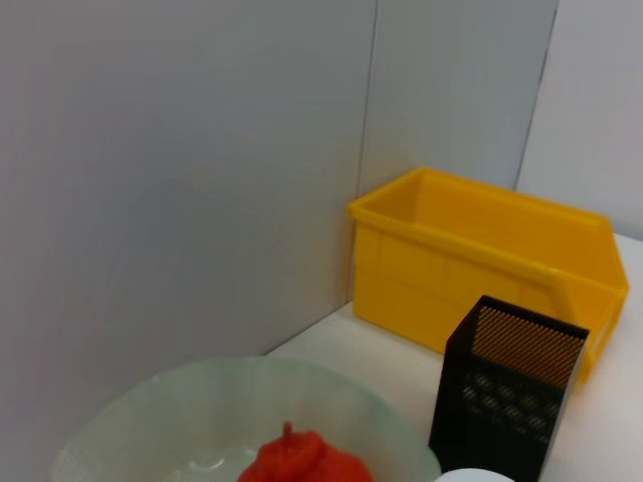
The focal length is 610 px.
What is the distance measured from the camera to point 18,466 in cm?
36.4

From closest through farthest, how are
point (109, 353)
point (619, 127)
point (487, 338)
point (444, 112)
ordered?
point (109, 353) < point (487, 338) < point (444, 112) < point (619, 127)

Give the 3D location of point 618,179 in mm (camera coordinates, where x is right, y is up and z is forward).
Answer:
(402, 85, 819)

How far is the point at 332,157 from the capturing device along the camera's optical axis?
0.508m

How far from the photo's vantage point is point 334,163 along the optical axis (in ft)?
1.686

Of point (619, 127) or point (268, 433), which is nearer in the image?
point (268, 433)

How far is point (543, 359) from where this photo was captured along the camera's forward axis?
424 millimetres

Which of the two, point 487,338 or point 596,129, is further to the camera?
point 596,129

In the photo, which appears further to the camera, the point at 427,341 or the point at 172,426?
the point at 427,341

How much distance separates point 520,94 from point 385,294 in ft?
1.299

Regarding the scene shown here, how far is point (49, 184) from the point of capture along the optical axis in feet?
1.039

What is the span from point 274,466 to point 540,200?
36.6 cm

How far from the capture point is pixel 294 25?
419mm

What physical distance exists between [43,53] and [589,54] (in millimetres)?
704

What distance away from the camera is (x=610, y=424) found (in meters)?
0.485

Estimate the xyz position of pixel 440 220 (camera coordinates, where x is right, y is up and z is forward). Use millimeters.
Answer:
(129, 24, 631)

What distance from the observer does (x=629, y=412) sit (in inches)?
19.68

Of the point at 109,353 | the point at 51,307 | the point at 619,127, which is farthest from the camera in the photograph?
the point at 619,127

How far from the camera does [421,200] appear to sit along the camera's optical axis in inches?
24.92

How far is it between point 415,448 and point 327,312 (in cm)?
22.7

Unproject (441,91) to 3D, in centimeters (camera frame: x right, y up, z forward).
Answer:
(12.8, 15.4, 62.2)

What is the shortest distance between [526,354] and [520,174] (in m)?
0.518

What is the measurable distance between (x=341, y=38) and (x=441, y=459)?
31.2 cm
